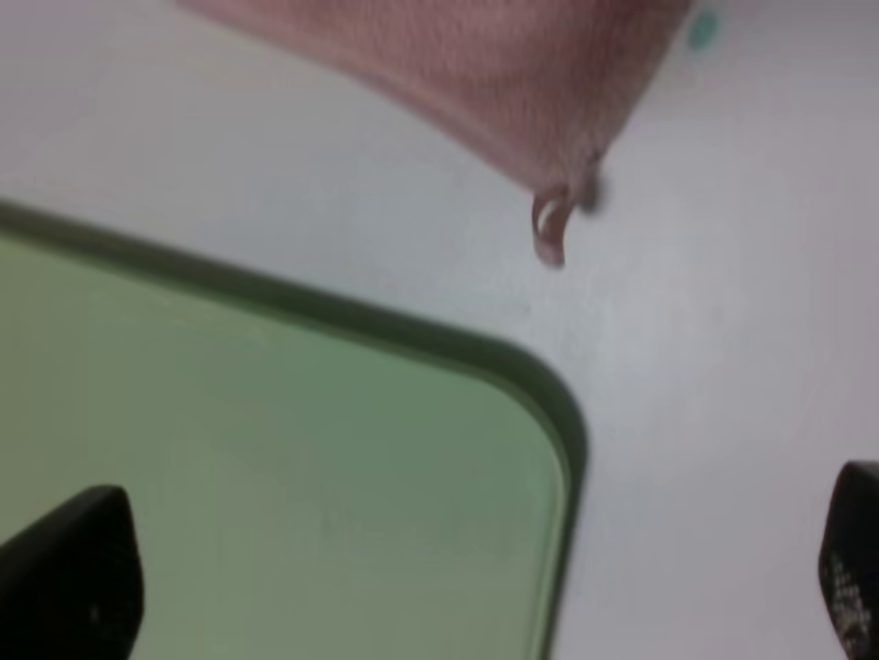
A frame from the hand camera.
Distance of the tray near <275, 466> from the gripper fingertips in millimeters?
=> 204
